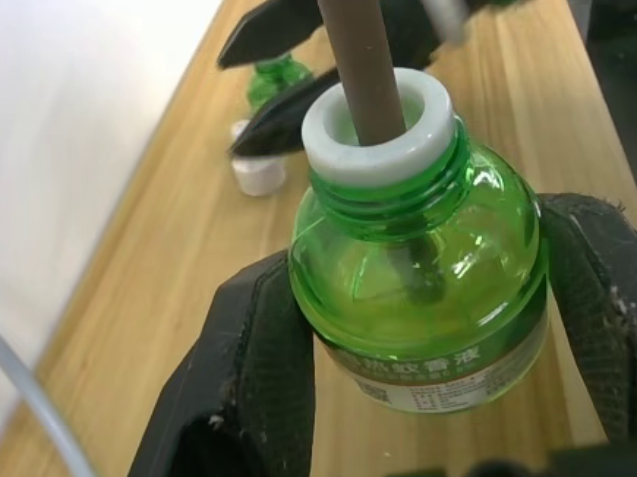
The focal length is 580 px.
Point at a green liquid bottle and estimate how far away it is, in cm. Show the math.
Position in the image: (274, 75)
Edge pixels: (247, 93), (296, 61)
Apparent span = √((296 - 247)² + (93 - 61)²) = 59 px
Real span ≈ 3.6 cm
Distance = focal length · real span / apparent span = 580 · 3.6 / 59 = 35.4 cm
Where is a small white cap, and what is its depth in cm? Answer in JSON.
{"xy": [261, 177], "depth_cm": 32.1}
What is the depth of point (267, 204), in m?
0.328
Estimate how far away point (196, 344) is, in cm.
7.5
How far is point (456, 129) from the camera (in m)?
0.082
